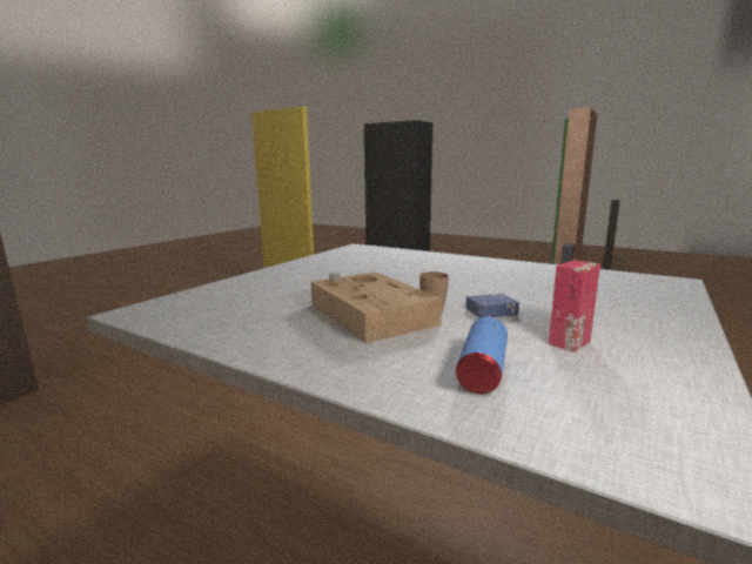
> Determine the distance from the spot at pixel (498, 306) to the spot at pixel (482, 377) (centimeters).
28.2
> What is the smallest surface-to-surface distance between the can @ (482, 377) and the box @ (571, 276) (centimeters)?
7.6
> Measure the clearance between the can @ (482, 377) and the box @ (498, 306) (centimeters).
12.9
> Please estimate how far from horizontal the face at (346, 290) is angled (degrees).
1
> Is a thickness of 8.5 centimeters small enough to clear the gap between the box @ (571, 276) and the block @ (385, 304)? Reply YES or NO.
YES.
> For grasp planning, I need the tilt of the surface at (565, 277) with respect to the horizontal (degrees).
90
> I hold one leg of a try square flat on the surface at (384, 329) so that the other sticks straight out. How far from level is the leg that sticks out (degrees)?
0
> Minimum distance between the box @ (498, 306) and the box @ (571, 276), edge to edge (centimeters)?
10.5
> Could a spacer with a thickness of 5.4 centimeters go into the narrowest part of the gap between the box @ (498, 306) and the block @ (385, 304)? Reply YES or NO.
YES.
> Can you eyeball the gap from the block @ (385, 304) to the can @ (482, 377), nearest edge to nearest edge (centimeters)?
9.7
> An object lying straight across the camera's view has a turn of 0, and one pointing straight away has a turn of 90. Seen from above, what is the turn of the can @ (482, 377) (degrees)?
71
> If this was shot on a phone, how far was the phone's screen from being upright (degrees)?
15
